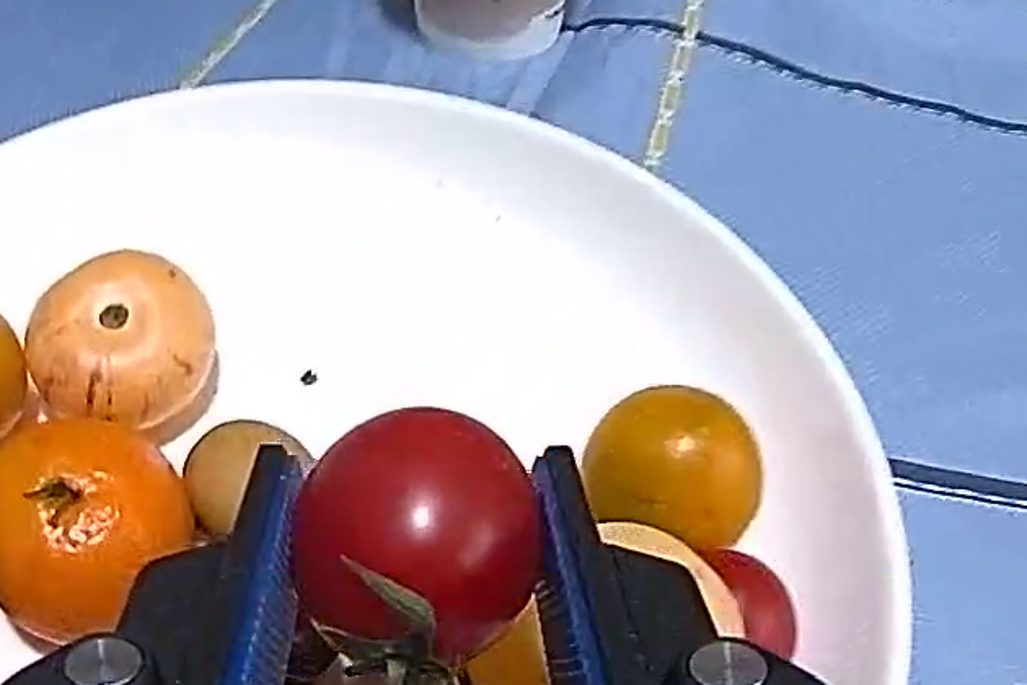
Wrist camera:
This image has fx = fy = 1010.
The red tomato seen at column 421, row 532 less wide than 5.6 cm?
Yes
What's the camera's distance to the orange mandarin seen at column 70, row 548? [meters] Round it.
0.17 m
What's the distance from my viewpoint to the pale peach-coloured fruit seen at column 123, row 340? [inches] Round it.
8 in
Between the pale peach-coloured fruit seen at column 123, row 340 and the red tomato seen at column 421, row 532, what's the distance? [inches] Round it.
5 in
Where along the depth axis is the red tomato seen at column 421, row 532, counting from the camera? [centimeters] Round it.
10 cm
